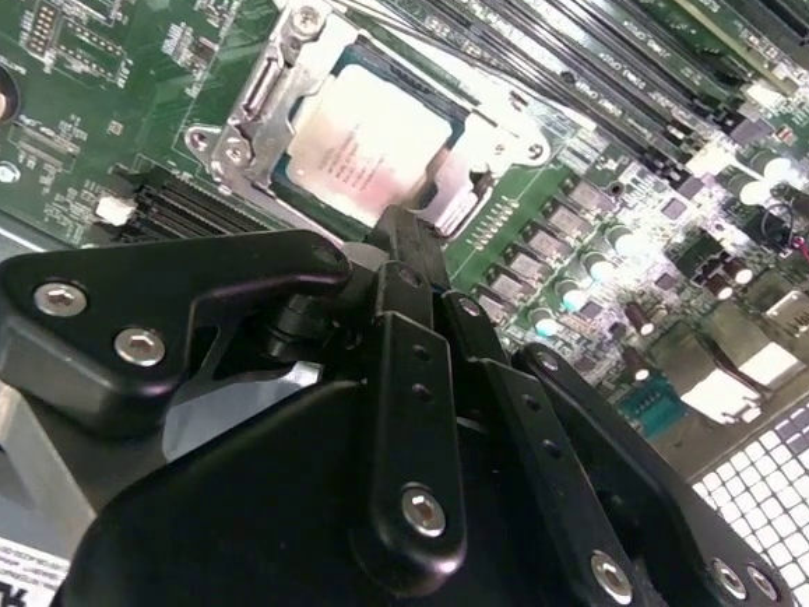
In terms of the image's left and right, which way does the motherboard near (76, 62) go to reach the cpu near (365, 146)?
right
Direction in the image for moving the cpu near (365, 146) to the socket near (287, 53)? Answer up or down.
up
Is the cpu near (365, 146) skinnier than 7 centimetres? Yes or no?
yes
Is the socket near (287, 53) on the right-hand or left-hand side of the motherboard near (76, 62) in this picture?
right
